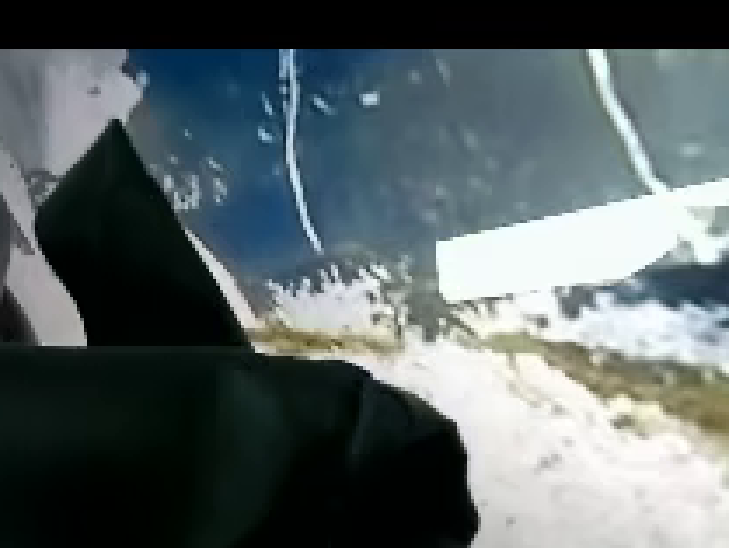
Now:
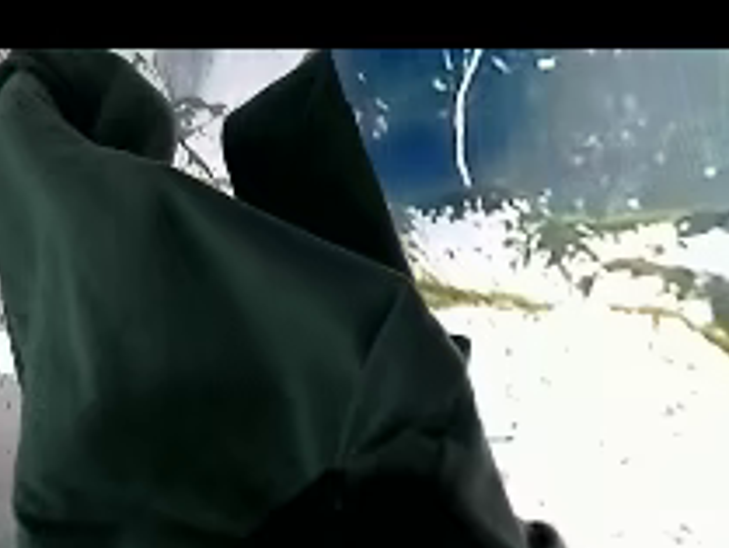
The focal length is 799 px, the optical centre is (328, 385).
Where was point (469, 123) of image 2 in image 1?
[305, 179]
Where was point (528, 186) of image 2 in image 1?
[382, 249]
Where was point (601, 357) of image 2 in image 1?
[502, 450]
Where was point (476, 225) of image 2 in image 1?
[338, 298]
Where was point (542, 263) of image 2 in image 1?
[416, 340]
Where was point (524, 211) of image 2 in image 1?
[384, 279]
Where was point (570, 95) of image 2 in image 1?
[408, 139]
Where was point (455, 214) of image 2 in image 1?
[314, 287]
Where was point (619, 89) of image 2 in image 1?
[462, 129]
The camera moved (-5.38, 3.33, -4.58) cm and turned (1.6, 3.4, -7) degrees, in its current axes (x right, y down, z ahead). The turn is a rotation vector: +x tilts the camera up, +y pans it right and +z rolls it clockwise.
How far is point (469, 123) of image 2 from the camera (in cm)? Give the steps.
Match in image 1: (305, 179)
Lens distortion: small
Corrected for the turn = (305, 179) rotated by (-1.6, -3.4, 7) degrees = (282, 198)
Disparity in x = 282 − 469 = -187 px
Pixels from centre = 282 − 328 = -46 px
Depth = (focal length × move right − pixels from centre × move ahead) ÷ disparity = (799 × (-5.38) − (-46) × (-4.58)) ÷ (-187) = (-4298.62 − 210.68) ÷ (-187) = -4509.3 ÷ (-187) = 24.1 cm
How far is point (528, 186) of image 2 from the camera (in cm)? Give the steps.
Match in image 1: (382, 249)
Lens distortion: small
Corrected for the turn = (382, 249) rotated by (-1.6, -3.4, 7) degrees = (349, 277)
Disparity in x = 349 − 528 = -179 px
Pixels from centre = 349 − 328 = 21 px
Depth = (focal length × move right − pixels from centre × move ahead) ÷ disparity = (799 × (-5.38) − 21 × (-4.58)) ÷ (-179) = (-4298.62 − (-96.18)) ÷ (-179) = -4202.44 ÷ (-179) = 23.5 cm
